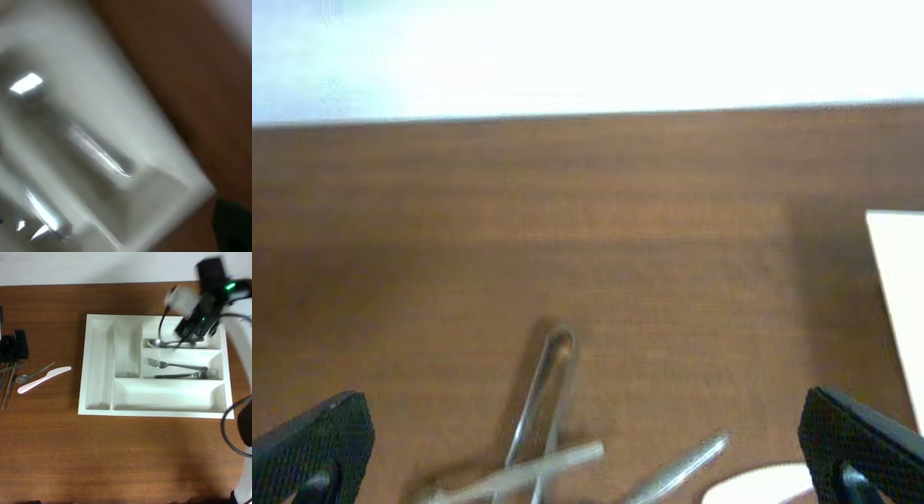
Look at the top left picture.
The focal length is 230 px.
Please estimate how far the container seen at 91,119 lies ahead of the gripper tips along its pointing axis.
17.4 cm.

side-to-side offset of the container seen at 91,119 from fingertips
1.4 cm left.

